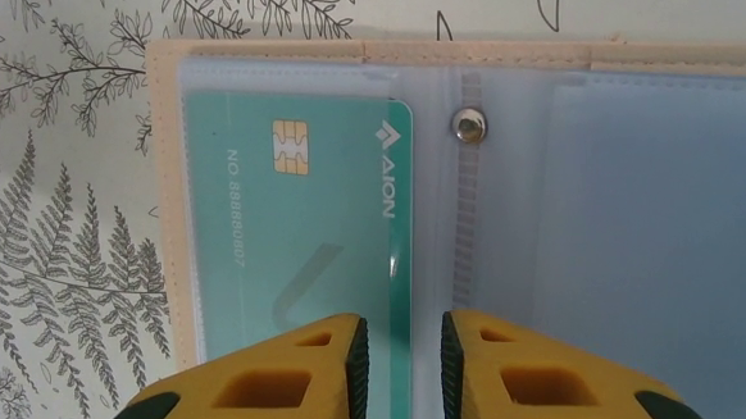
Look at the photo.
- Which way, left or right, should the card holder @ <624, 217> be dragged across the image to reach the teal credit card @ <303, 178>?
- left
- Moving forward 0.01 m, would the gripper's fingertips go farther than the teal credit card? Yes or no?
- no
